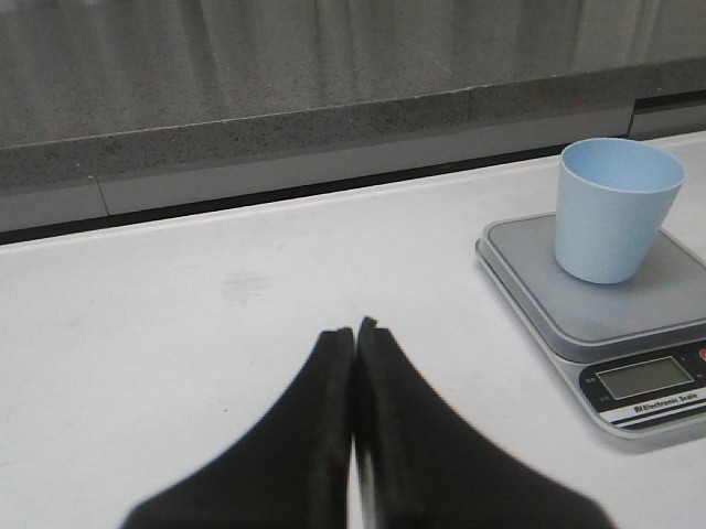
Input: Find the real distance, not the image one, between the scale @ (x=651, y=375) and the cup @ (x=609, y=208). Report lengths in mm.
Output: About 108 millimetres apart.
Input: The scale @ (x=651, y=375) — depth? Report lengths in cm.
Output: Roughly 34.2 centimetres.
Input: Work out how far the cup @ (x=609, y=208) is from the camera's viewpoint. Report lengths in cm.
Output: About 34.6 centimetres.
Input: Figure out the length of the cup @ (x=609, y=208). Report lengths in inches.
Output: I'd guess 4.1 inches.
